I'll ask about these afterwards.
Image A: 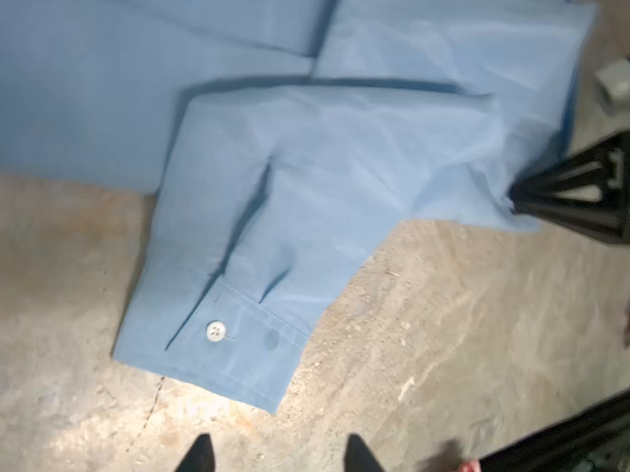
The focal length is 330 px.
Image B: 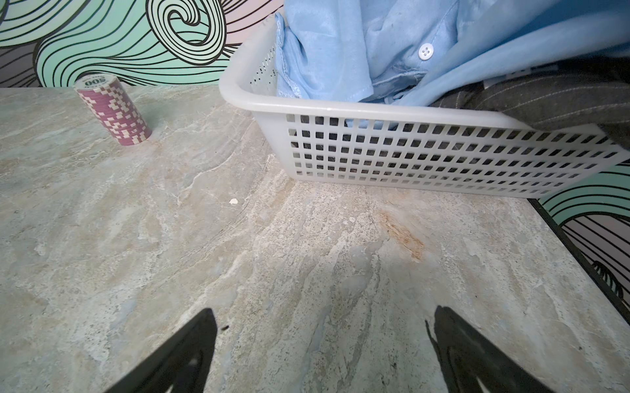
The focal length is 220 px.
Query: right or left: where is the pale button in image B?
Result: Right
